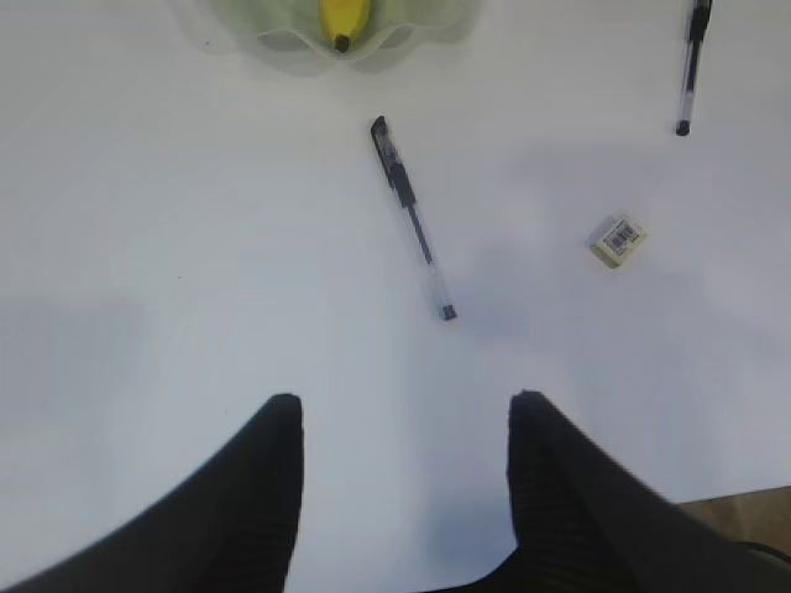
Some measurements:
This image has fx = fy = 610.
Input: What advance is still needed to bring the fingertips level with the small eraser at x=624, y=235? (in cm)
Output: Roughly 30.2 centimetres ahead of the tips.
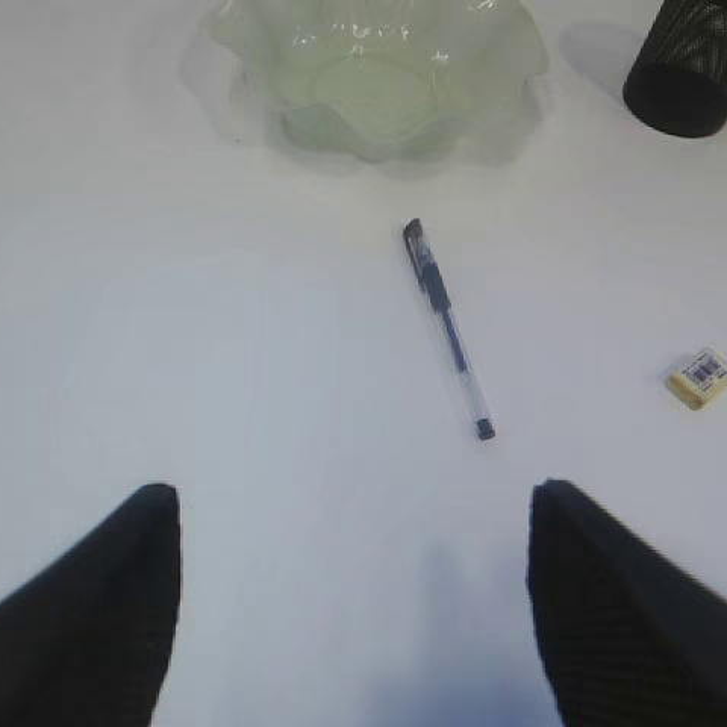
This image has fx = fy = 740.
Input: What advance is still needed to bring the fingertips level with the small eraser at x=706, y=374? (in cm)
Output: Roughly 27.6 centimetres ahead of the tips.
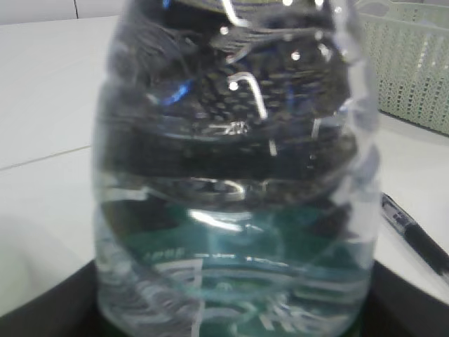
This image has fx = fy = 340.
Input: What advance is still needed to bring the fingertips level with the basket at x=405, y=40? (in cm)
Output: Roughly 23.5 centimetres ahead of the tips.
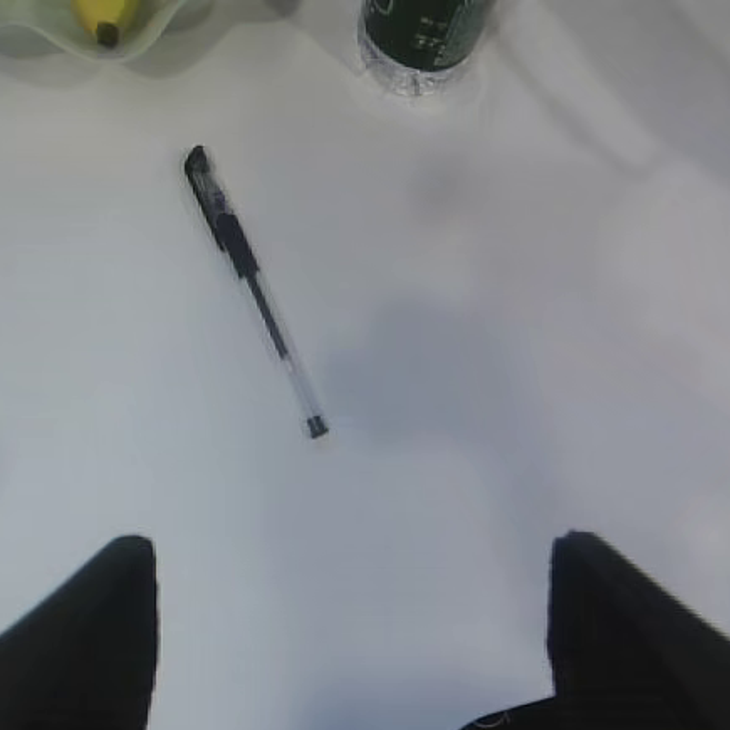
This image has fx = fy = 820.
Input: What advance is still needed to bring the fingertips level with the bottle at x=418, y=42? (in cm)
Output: Roughly 31.1 centimetres ahead of the tips.
